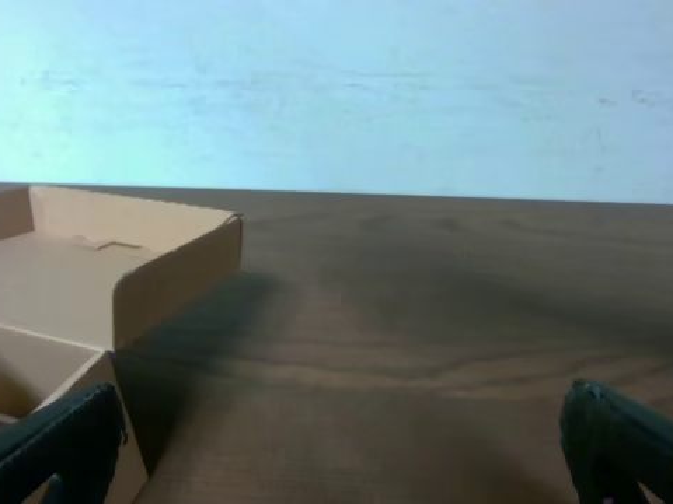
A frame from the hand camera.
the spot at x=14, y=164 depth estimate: 0.644 m
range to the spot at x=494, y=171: 0.590 m
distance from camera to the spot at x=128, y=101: 0.586 m
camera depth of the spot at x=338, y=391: 0.319 m
